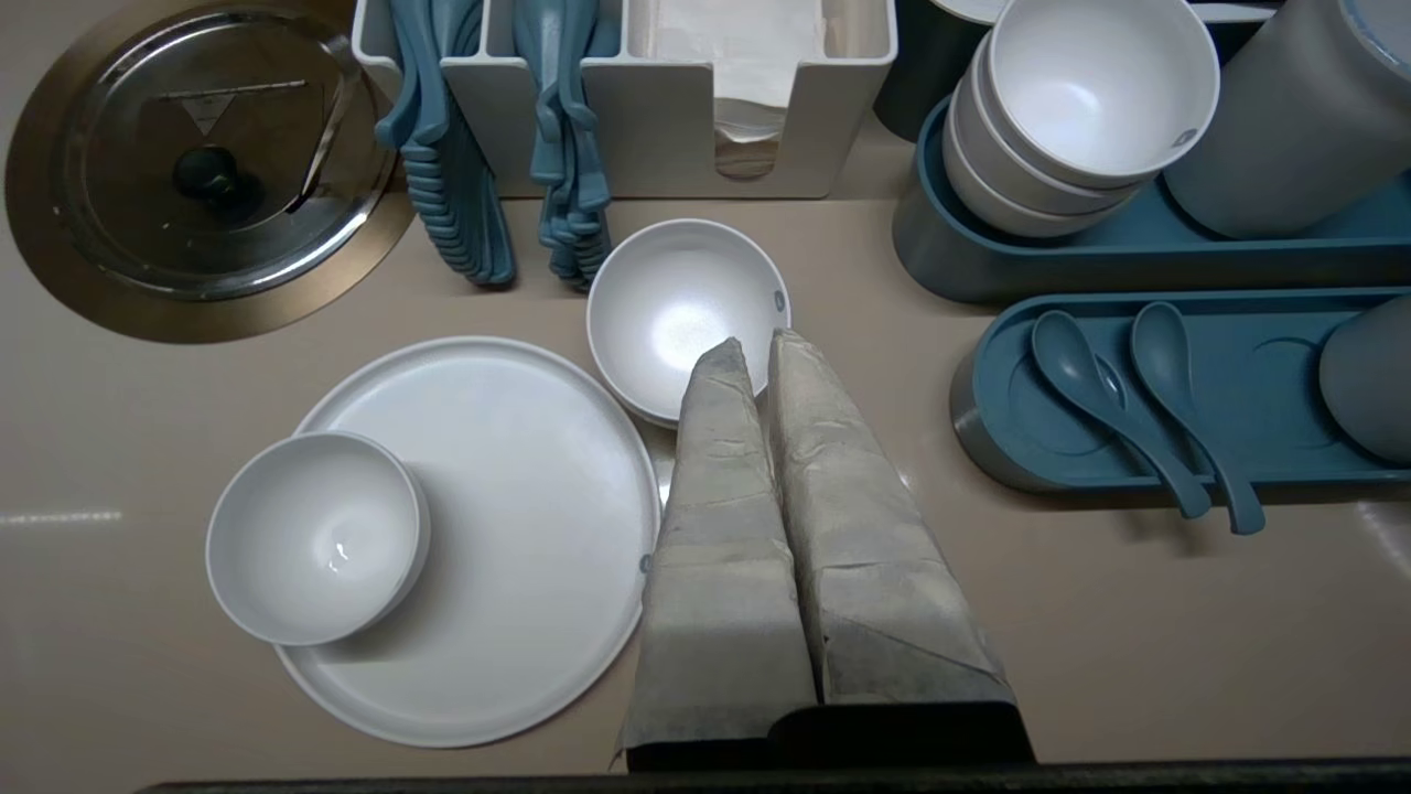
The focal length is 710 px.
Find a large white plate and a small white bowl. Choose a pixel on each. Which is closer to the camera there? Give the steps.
Large white plate: pixel (507, 428), depth ≈ 46.6 cm
Small white bowl: pixel (1105, 64), depth ≈ 35.6 cm
Comparison: 35.6 < 46.6
Answer: small white bowl
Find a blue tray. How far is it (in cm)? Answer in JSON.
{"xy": [1261, 329], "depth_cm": 46.1}
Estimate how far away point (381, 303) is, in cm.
49.1
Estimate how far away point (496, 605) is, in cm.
43.9
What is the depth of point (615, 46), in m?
0.40
